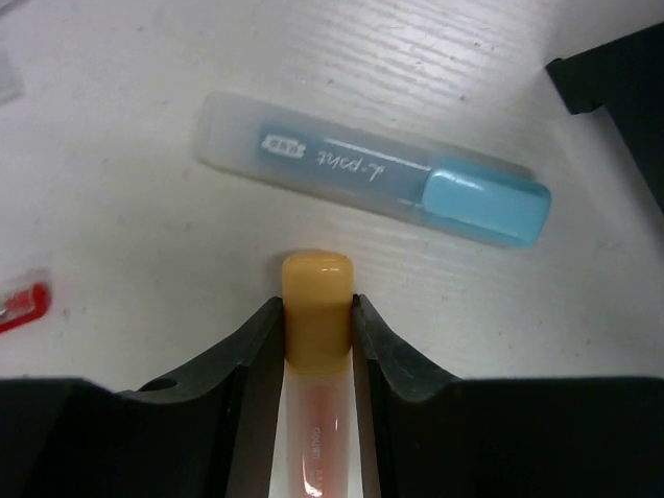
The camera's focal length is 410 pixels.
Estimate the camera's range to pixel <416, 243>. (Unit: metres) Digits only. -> 0.151
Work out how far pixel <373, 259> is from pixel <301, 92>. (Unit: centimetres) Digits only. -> 6.3
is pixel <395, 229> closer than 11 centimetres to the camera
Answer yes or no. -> No
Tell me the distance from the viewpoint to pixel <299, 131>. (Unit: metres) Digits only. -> 0.129
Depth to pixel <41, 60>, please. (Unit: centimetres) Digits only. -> 13.1
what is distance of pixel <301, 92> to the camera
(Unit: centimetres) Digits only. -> 13.7
